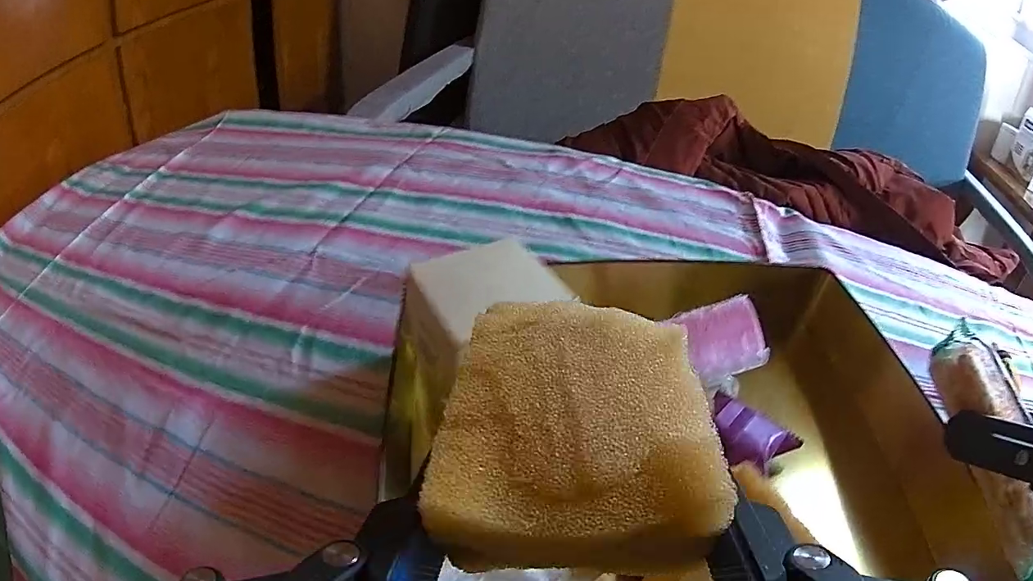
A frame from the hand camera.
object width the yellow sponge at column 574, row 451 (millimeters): 54
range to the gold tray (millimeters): 250
